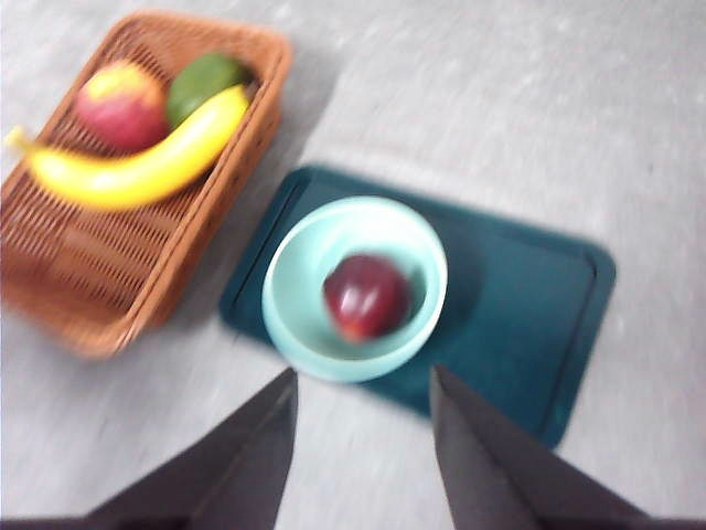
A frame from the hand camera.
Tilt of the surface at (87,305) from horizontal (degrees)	67°
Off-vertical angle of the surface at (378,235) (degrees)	39°
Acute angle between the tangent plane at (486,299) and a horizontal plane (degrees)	2°
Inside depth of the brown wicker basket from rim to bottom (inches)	2 in
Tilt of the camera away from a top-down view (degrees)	25°
